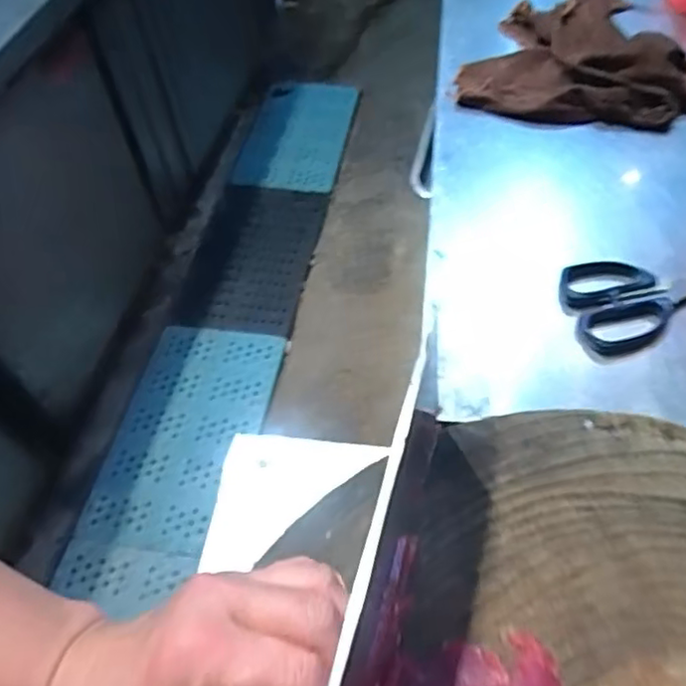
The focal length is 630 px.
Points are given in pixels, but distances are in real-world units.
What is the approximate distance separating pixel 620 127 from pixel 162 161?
1.05m

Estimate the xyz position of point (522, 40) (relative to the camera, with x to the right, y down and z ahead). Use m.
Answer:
(0.216, -0.365, 0.709)

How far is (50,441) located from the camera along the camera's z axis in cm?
105.0

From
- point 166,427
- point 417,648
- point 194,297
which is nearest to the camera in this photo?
point 417,648

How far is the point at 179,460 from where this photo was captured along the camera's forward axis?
1282 mm

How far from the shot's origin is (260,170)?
1783mm

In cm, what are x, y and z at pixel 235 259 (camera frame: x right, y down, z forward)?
(-25.9, -20.6, 153.1)

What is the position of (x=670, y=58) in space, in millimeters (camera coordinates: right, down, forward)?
(335, -291, 593)

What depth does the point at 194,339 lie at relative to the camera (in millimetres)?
1428

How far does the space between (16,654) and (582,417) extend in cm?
28.3

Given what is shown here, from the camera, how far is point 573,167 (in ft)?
1.94

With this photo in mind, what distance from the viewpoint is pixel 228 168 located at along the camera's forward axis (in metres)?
1.72

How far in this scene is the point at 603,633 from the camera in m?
0.29

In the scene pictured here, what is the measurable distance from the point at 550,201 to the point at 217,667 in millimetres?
480

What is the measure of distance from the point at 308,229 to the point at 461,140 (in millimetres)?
992

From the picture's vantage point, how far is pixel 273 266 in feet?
4.98

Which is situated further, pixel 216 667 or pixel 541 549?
pixel 541 549

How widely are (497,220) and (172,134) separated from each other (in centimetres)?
101.3

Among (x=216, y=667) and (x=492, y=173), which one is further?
(x=492, y=173)

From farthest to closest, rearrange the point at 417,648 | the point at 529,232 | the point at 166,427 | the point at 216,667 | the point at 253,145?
the point at 253,145 → the point at 166,427 → the point at 529,232 → the point at 417,648 → the point at 216,667

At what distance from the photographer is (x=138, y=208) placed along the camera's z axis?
136.5cm

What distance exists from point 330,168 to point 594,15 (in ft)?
3.32

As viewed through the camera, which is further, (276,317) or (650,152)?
(276,317)
